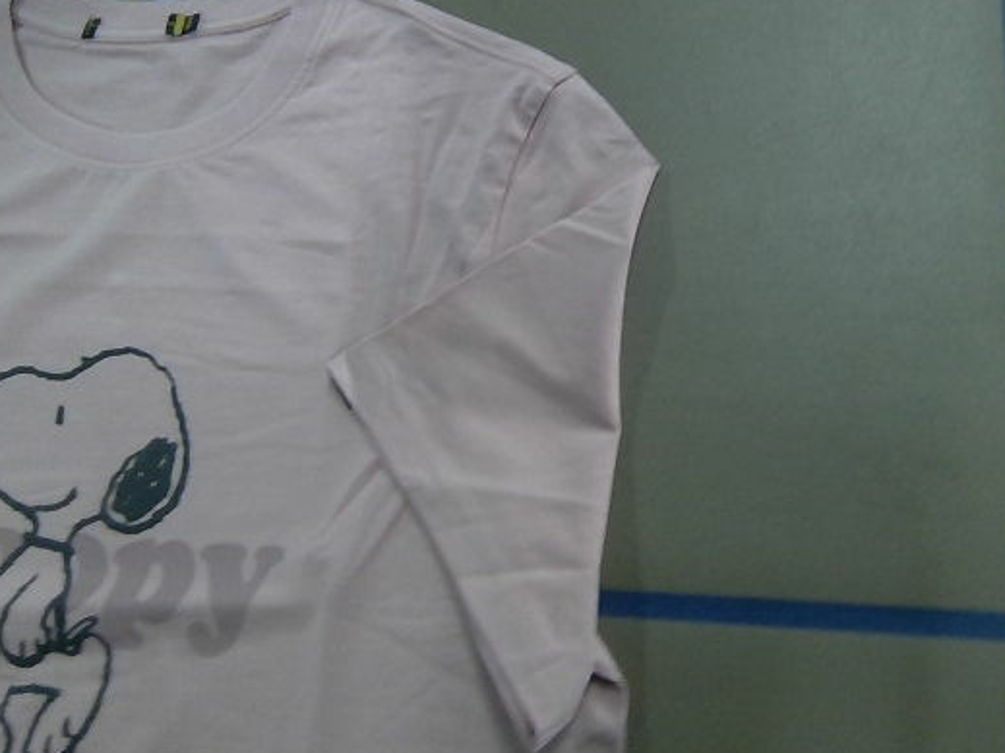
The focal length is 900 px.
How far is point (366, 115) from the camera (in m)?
0.410
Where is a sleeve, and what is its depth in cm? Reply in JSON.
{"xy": [483, 397], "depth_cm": 36.3}
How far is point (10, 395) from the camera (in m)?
0.394
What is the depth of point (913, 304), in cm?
34.9
